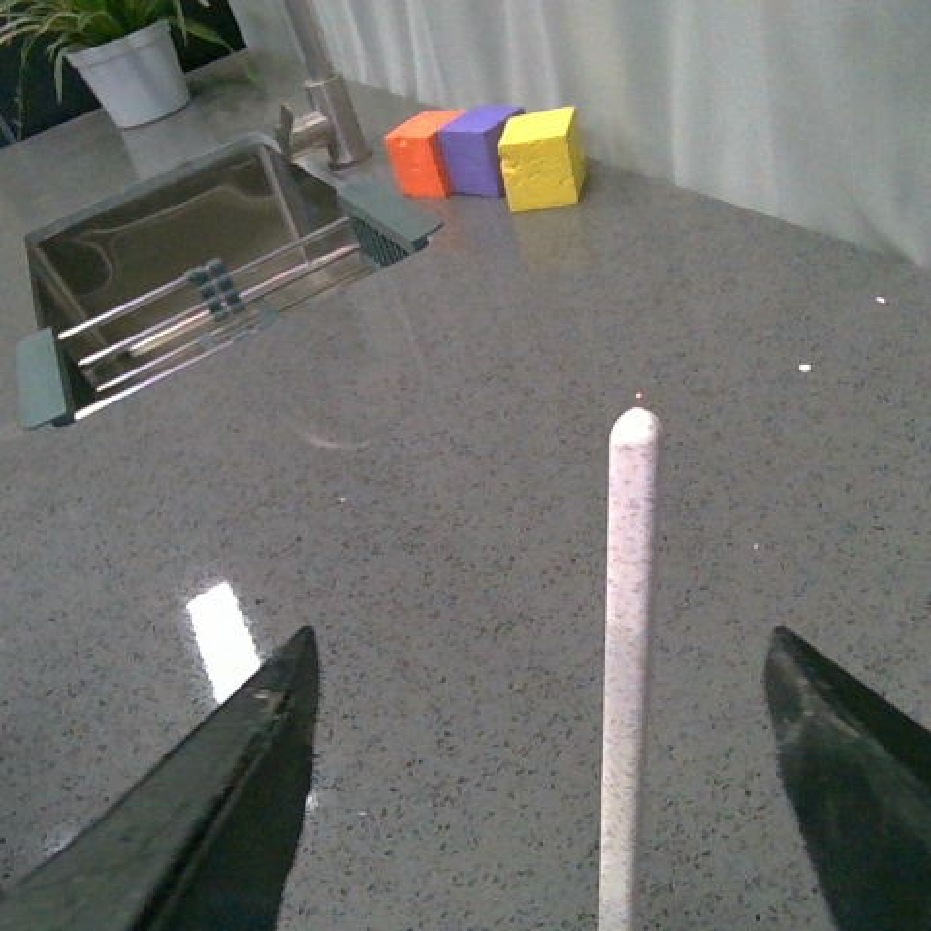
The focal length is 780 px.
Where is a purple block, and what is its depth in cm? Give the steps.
Position in the image: (472, 136)
Edge pixels: (464, 193), (484, 106)
Span in the image = √((484 − 464)² + (193 − 106)²) = 89 px
Real span ≈ 7.9 cm
Depth = focal length × real span / span in the image = 780 × 7.9 / 89 = 69.2 cm
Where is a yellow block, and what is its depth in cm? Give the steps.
Position in the image: (540, 144)
Edge pixels: (533, 112), (550, 206)
Span in the image = √((550 − 533)² + (206 − 112)²) = 96 px
Real span ≈ 8.2 cm
Depth = focal length × real span / span in the image = 780 × 8.2 / 96 = 66.6 cm
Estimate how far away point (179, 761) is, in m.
0.073
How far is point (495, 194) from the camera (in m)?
0.715
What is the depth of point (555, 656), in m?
0.337
